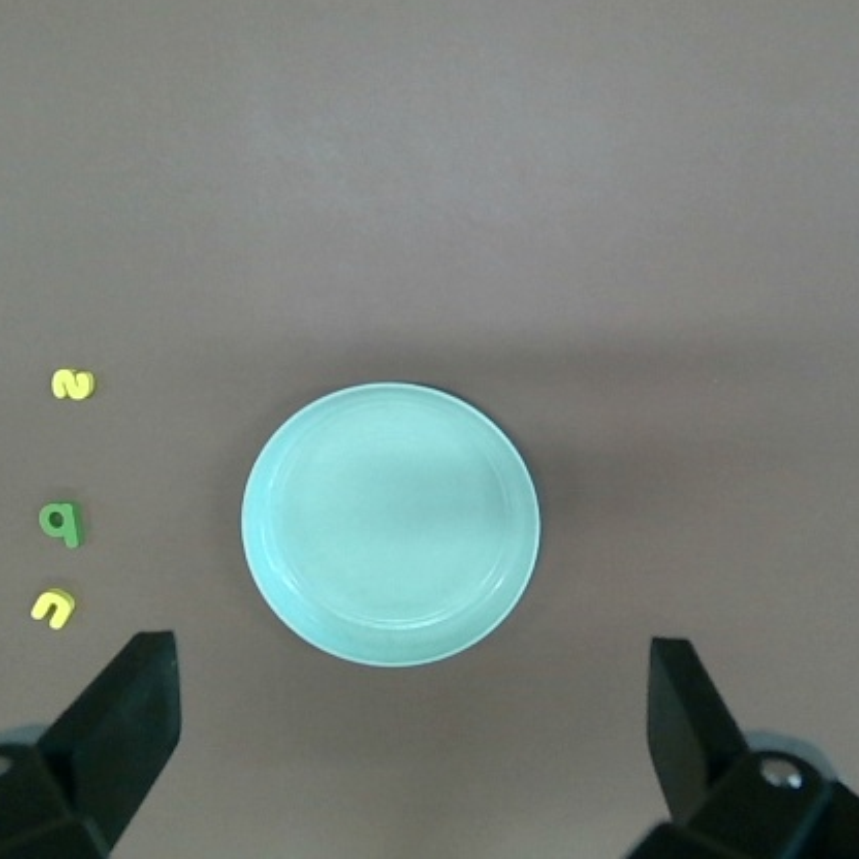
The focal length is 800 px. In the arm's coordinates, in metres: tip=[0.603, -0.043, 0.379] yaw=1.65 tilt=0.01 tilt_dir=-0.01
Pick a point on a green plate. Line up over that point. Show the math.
Green plate: at (391, 525)
Going straight down, the gripper lands at: (452, 385)
Gap right in the picture: about -0.045 m
Gap up in the picture: about -0.097 m
Picture right, in the arm's axes = (cos(yaw), sin(yaw)) = (cos(1.65), sin(1.65)) = (-0.079, 0.997)
Picture up, in the arm's axes = (-sin(yaw), cos(yaw)) = (-0.997, -0.079)
Move = gap right * picture right + gap up * picture up = -0.045 * (-0.079, 0.997) + (-0.097) * (-0.997, -0.079) = (0.100, -0.037) m
Target = tip + move = (0.603, -0.043) + (0.100, -0.037) = (0.703, -0.080) m
Length of the move = sqrt(0.100^2 + (-0.037)^2) = 0.107 m
Lined up already (within 0.02 m)? 0.107 >= 0.02, so no
